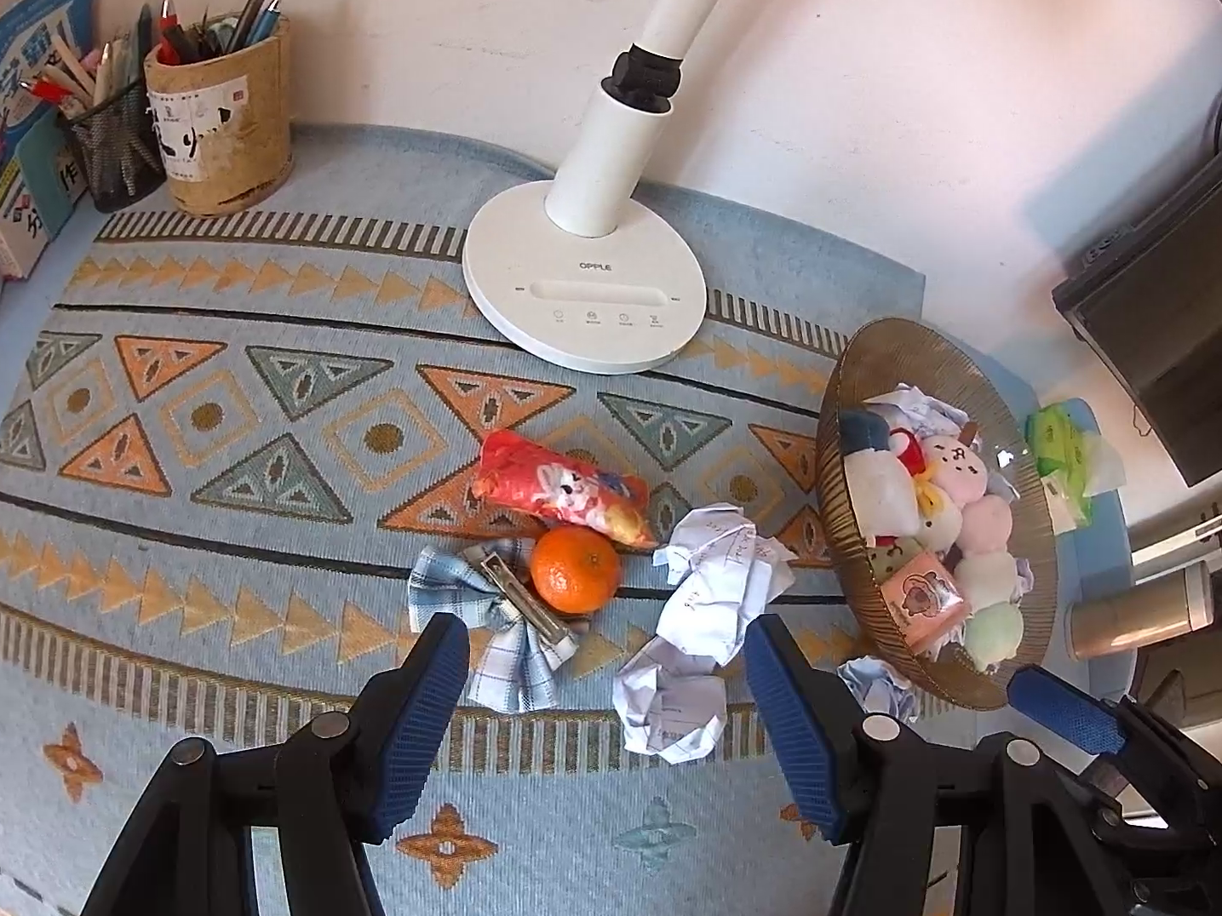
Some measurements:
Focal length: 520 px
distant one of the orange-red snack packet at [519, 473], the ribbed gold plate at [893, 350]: ribbed gold plate
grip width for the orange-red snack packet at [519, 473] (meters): 0.03
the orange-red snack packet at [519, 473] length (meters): 0.08
